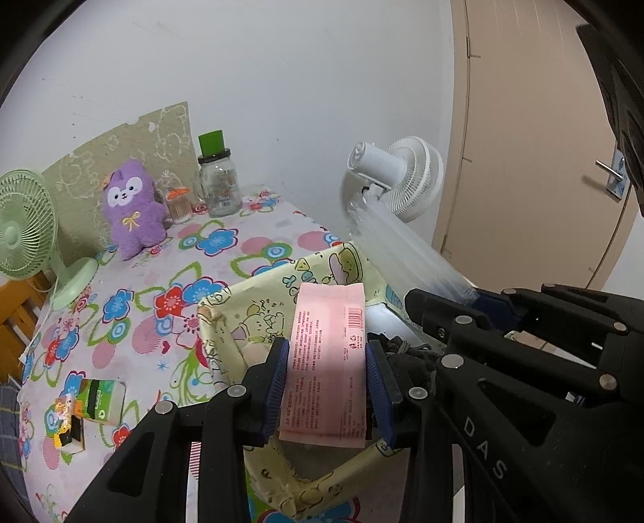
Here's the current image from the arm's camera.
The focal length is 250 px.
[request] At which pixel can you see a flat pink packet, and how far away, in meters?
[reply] (328, 362), 0.117 m
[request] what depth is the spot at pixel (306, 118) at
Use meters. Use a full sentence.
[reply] The distance from the camera to the spot at pixel (306, 118) is 0.605 m.
